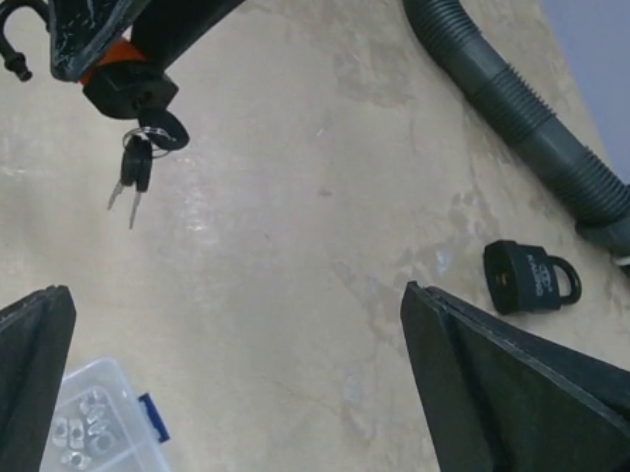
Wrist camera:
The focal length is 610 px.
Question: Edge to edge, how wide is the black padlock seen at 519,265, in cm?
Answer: Around 5.2 cm across.

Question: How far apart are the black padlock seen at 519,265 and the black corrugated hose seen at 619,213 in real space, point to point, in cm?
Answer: That's roughly 11.7 cm.

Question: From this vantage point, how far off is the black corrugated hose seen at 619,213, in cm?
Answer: 51.0 cm.

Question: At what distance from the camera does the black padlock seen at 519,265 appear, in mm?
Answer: Estimated at 469 mm.

